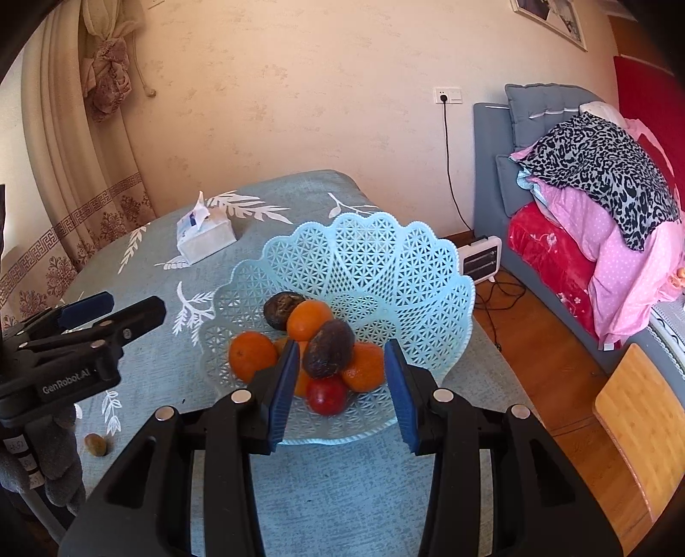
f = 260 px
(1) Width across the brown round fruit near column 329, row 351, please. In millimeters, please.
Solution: 26
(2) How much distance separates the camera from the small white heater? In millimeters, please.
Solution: 1153
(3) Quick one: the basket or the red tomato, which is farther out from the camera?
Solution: basket
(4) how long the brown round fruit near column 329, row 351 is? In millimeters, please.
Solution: 38
